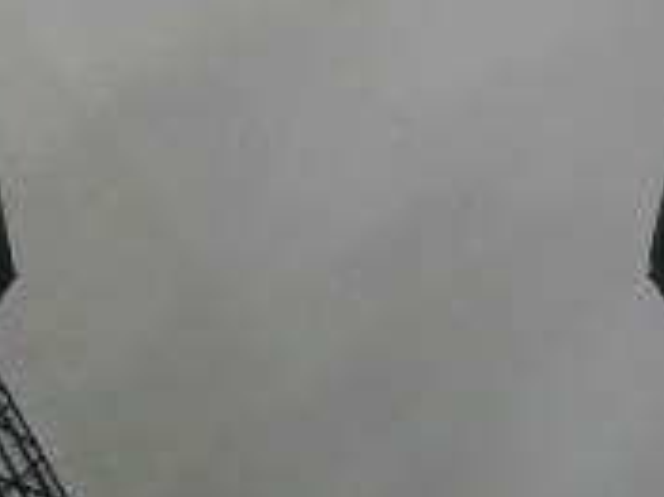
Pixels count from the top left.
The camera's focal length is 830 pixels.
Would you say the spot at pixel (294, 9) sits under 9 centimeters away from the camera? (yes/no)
no
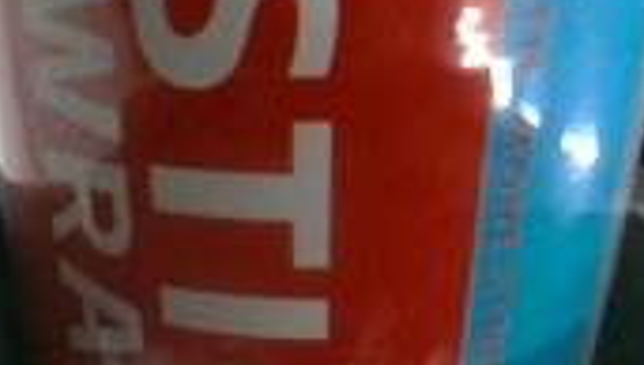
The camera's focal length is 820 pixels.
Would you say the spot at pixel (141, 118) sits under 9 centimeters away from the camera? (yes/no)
yes
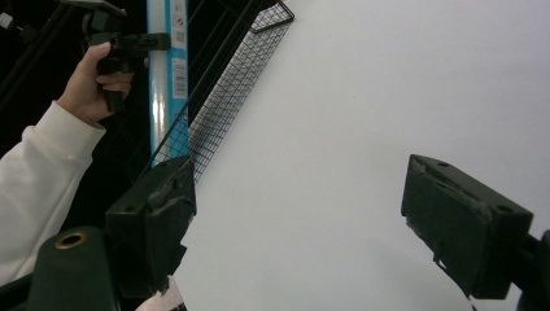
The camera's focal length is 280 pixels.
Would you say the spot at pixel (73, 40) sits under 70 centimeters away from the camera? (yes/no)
no
